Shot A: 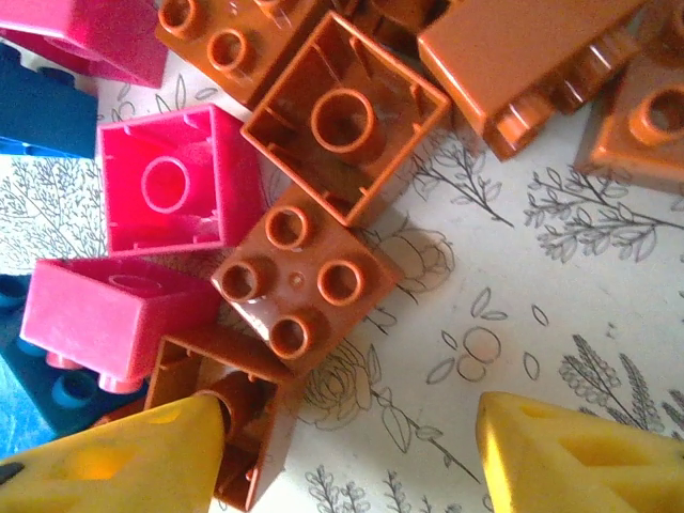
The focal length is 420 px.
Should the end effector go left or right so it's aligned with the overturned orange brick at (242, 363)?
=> left
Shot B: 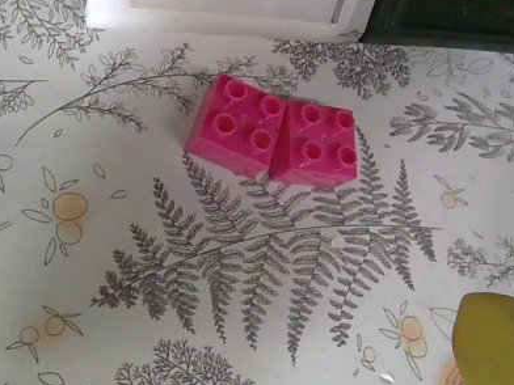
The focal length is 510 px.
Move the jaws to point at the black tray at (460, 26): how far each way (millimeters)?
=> 126 mm right / 15 mm up
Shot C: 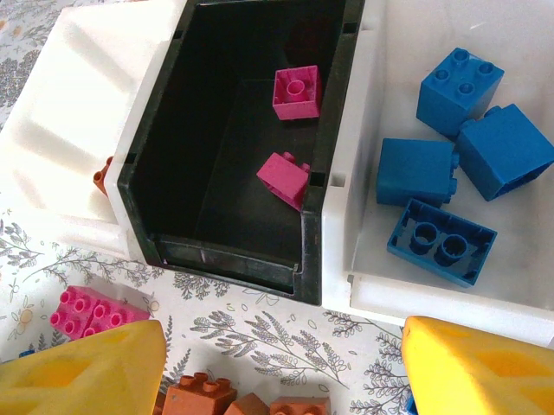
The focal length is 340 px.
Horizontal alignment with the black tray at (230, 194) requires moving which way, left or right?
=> left
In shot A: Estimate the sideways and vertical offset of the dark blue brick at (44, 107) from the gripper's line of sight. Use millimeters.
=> 82 mm left / 61 mm up
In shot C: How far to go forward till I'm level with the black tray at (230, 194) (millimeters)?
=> around 168 mm
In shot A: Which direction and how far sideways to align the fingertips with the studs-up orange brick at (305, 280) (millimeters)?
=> 10 mm left
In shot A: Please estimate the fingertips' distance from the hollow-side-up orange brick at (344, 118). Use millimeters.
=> around 66 mm
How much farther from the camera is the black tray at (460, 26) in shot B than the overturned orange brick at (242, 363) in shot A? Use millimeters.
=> 149 mm
